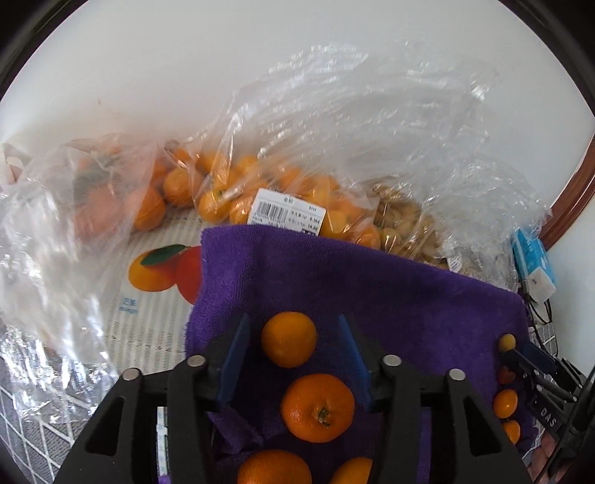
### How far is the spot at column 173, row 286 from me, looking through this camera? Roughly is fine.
It's roughly 0.16 metres from the lens.

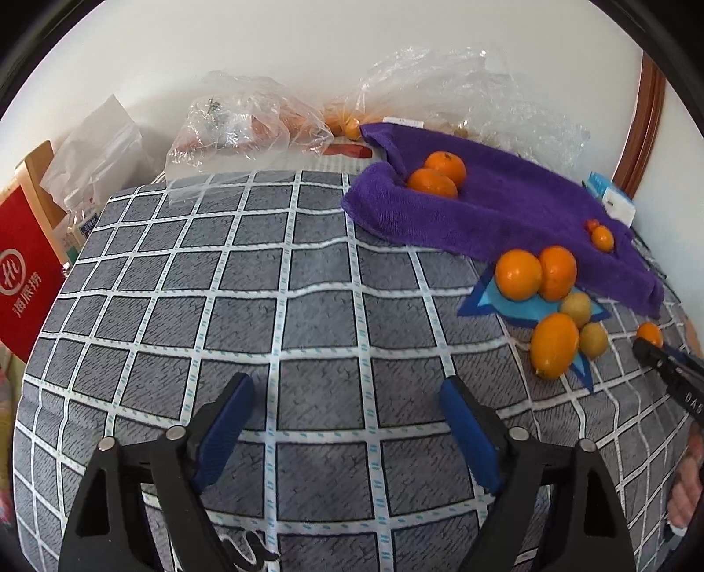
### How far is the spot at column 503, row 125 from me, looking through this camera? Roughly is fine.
It's roughly 0.31 metres from the lens.

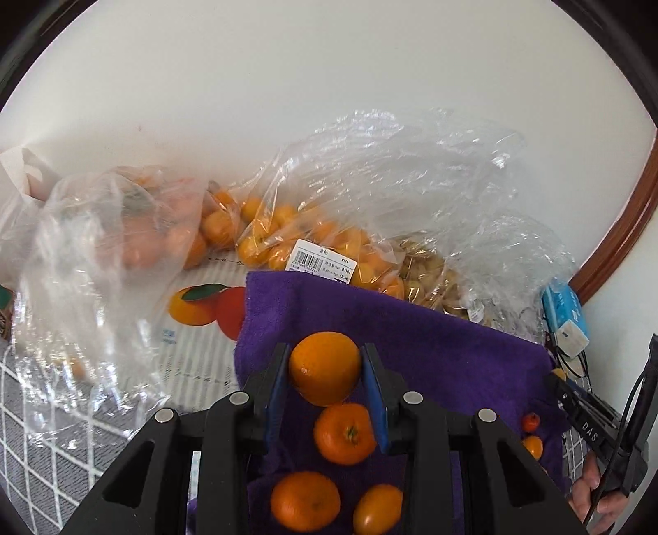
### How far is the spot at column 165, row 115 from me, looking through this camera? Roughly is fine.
It's roughly 0.19 metres from the lens.

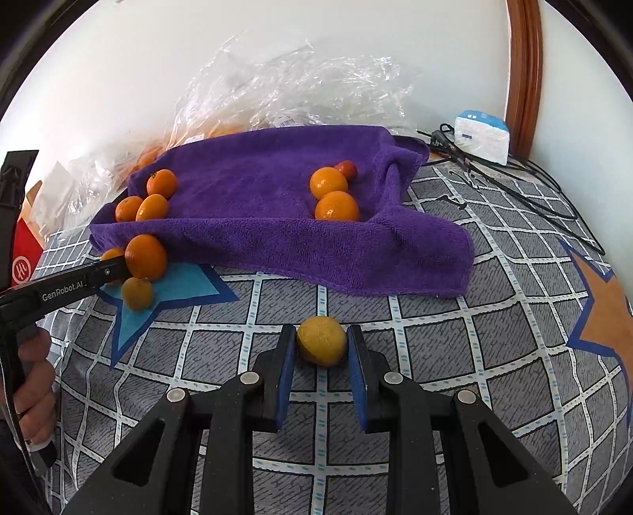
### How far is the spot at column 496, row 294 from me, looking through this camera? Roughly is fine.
It's roughly 0.13 metres from the lens.

